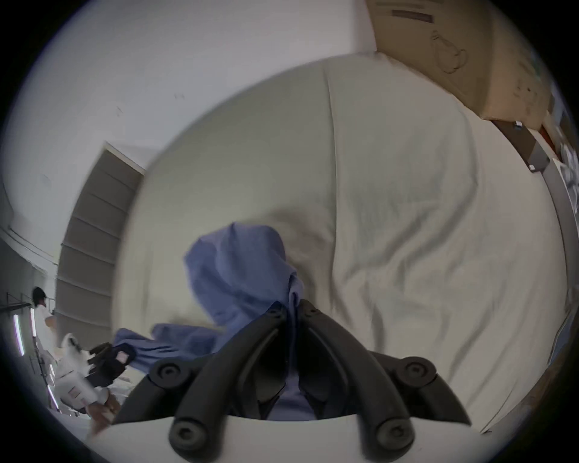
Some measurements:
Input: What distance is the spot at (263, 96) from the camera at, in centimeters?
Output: 43.4 cm
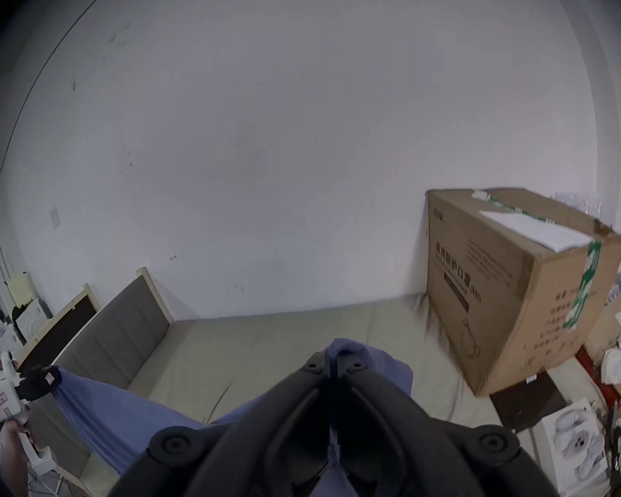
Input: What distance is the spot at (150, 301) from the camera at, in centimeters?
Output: 108.5 cm
